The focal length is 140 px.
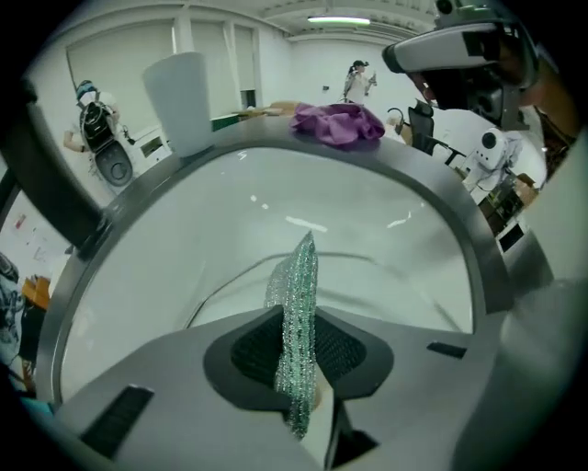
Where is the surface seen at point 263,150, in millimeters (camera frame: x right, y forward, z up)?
(-42, 171, 121)

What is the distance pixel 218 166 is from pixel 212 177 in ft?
0.057

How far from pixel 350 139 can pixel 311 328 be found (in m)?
0.198

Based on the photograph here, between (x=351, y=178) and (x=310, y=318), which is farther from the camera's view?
(x=351, y=178)

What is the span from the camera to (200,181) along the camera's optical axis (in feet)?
0.474

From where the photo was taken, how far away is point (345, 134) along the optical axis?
144 mm

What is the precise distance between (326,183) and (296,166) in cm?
4.5

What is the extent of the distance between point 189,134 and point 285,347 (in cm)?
23.9

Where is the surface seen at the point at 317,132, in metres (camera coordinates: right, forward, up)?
(0.033, 0.160, 0.141)

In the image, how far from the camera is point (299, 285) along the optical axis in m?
0.091

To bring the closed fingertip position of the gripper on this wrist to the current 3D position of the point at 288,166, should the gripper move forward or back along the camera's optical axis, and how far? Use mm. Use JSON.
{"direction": "forward", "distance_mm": 57}

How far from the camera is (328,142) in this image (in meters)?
0.151

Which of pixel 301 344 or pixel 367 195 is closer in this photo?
pixel 301 344

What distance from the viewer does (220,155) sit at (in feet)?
0.524

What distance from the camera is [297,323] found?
8.1cm

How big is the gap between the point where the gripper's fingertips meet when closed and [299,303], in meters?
0.027

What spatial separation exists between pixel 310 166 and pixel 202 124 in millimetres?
152

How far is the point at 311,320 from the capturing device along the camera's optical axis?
81mm

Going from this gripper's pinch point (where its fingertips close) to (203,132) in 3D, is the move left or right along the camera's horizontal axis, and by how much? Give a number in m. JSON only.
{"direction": "left", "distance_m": 0.126}

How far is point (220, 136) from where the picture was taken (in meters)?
0.188

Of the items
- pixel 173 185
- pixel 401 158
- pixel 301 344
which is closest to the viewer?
pixel 301 344

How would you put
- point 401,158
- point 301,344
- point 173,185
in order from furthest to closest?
point 401,158
point 173,185
point 301,344

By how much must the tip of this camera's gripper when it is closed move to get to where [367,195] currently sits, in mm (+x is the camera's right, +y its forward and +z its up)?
(82, 41, 104)

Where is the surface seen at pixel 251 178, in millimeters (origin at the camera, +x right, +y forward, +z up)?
(-56, 171, 79)

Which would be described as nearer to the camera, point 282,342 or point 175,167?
point 282,342

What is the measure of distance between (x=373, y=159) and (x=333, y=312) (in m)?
0.167

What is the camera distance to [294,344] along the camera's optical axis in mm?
77
